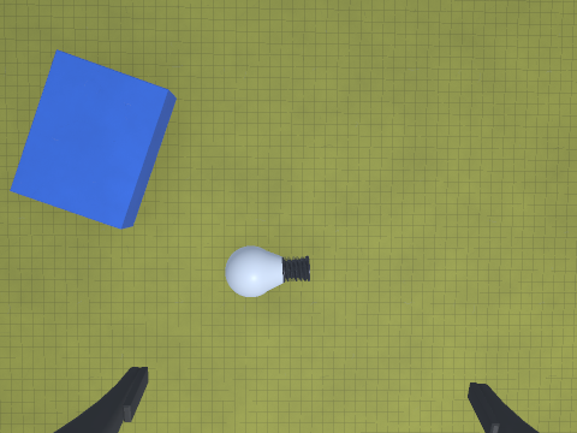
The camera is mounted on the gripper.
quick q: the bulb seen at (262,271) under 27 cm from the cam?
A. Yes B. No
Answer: B
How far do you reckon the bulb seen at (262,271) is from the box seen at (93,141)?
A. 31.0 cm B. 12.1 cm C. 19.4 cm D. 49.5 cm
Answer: C
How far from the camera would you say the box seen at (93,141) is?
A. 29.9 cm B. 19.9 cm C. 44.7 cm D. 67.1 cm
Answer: C
